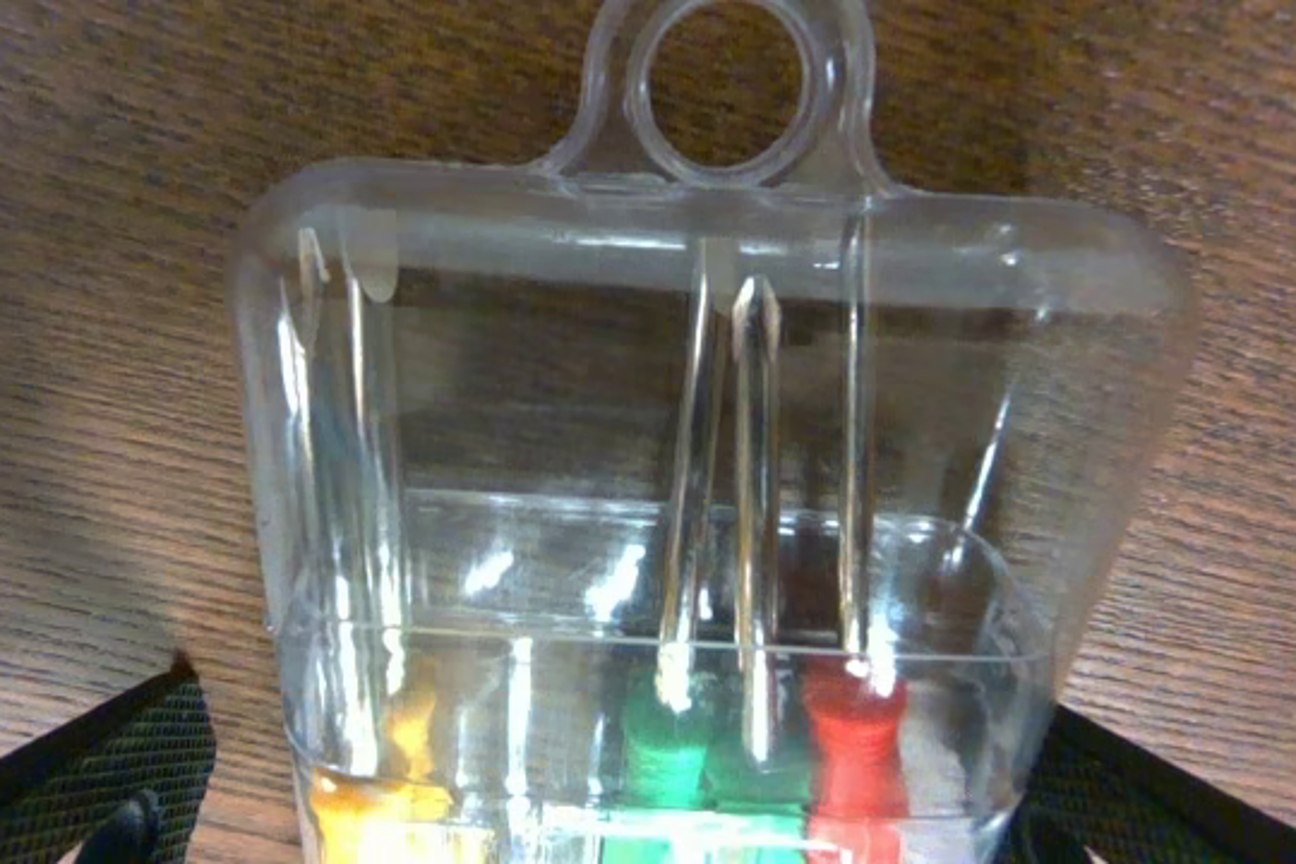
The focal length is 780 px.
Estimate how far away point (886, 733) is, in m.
0.081
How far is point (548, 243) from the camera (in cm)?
7.1
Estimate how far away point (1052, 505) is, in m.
0.083
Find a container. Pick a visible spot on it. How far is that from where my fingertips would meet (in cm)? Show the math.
Where the fingertips would meet: at (579, 715), depth ~ 9.5 cm
Container: at (709, 423), depth ~ 7.7 cm
Ahead = object depth - fingertip depth = 7.7 - 9.5 = -1.8 cm
Right of the fingertips ~ 1.3 cm
Down from the fingertips ~ -3.5 cm
Distance = sqrt(ahead**2 + right**2 + down**2) = sqrt((-1.8)**2 + 1.3**2 + (-3.5)**2) = 4.1 cm
